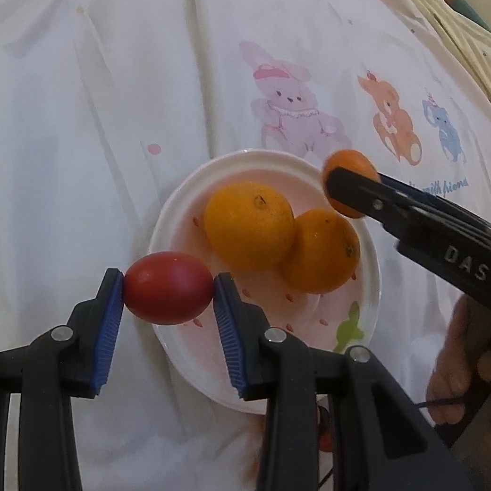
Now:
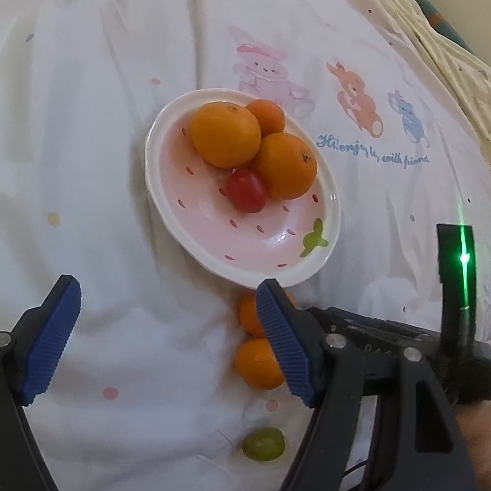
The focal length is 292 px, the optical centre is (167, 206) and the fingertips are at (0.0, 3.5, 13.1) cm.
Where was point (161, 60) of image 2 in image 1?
[158, 115]
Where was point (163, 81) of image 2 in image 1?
[163, 147]
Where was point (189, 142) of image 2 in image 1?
[203, 236]
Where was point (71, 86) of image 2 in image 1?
[44, 179]
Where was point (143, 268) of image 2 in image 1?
[157, 409]
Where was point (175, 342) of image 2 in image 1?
[194, 458]
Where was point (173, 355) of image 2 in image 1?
[194, 468]
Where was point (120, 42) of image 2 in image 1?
[103, 94]
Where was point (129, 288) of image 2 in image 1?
[144, 424]
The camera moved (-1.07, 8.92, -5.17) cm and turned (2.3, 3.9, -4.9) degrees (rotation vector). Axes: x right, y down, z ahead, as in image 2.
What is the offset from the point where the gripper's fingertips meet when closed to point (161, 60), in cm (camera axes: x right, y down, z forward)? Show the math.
In image 1: (158, 115)
Lens distortion: too large to triangulate
Estimated depth ≈ 28.9 cm
Right of the camera ≈ -0.7 cm
Down from the camera ≈ -15.9 cm
Offset = (right, down, depth) − fingertips = (-0.7, -15.9, 28.9) − (0.0, 3.5, 13.1) = (-0.7, -19.4, 15.8) cm
Is that point where the fingertips would close? no
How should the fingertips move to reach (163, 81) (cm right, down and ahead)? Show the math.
In image 1: (163, 147)
Lens distortion: too large to triangulate
Estimated depth ≈ 27.8 cm
Right of the camera ≈ -0.5 cm
Down from the camera ≈ -12.7 cm
Offset = (right, down, depth) − fingertips = (-0.5, -12.7, 27.8) − (0.0, 3.5, 13.1) = (-0.5, -16.2, 14.7) cm
Is that point where the fingertips would close? no
